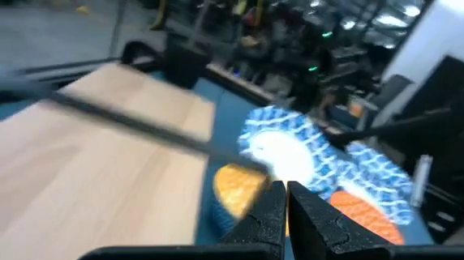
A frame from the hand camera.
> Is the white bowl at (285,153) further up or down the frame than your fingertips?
Up.
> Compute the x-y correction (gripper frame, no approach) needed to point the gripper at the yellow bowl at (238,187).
Left: 1.7 inches, then down: 4.5 inches.
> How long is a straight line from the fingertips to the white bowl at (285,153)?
About 15.0 inches.
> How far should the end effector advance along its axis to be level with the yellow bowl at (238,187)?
About 8.5 inches.
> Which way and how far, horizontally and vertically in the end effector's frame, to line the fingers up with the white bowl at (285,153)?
Right: 1.3 inches, then down: 4.8 inches.
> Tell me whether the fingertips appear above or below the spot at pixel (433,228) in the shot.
Above.
